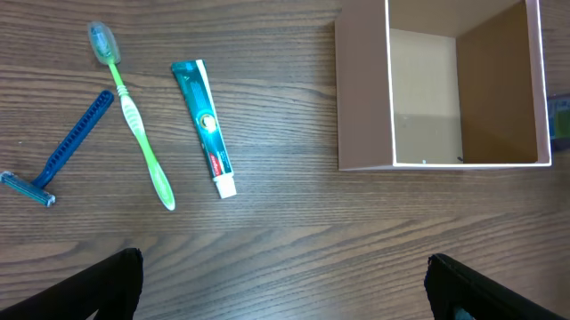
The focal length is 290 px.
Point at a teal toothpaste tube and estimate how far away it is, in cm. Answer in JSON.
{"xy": [189, 70], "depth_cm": 29.2}
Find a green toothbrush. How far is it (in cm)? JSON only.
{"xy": [103, 44], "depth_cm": 26.0}
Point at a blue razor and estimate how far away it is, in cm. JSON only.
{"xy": [32, 189], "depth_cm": 24.1}
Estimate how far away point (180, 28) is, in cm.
30.1
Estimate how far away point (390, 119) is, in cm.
23.8
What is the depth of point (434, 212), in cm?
36.9
